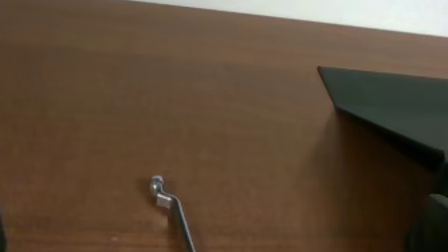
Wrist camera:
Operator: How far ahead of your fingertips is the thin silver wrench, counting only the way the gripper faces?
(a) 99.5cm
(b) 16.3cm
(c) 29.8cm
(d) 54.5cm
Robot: (b)
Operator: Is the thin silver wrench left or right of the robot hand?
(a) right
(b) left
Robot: (b)
